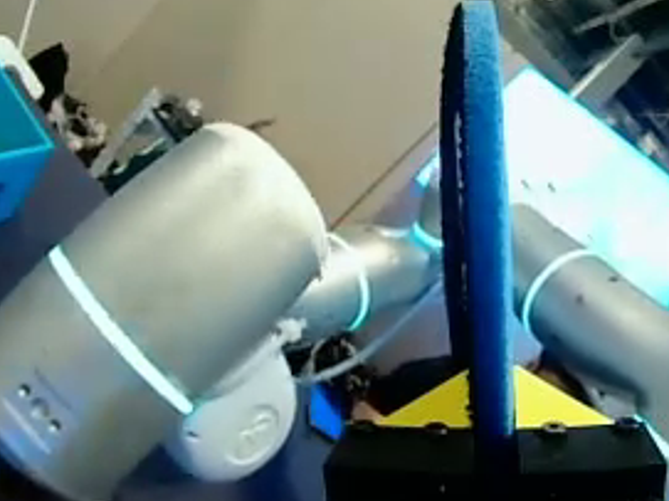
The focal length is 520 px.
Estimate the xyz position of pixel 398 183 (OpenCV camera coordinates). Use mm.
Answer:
(274, -284, 2214)

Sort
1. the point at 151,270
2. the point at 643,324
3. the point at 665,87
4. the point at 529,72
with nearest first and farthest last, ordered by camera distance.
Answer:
1. the point at 151,270
2. the point at 643,324
3. the point at 529,72
4. the point at 665,87

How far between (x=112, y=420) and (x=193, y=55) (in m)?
2.398

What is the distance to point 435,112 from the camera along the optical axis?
215.0 cm

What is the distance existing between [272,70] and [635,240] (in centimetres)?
167.4

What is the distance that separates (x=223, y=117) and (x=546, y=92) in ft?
4.687

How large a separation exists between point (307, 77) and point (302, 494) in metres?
1.856

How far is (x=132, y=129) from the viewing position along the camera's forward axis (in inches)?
69.26

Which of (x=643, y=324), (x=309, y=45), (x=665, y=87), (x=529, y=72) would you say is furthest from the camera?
(x=665, y=87)

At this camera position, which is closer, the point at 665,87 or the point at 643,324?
the point at 643,324

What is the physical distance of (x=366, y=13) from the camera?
2143mm

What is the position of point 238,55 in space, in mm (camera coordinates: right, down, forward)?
(-483, -859, 2278)

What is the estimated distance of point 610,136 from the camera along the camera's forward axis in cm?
159.4

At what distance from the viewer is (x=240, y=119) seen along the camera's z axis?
231.4cm

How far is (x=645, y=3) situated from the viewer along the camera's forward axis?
6155 mm

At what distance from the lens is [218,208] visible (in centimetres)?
22.5

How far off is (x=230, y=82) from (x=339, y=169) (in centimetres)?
65.6

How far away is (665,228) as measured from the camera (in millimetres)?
1440

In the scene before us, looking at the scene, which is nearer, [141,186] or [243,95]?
[141,186]

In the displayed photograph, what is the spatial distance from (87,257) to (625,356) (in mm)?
343

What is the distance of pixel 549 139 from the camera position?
5.664 ft

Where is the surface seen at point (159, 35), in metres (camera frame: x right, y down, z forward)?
(-0.926, -0.980, 2.334)
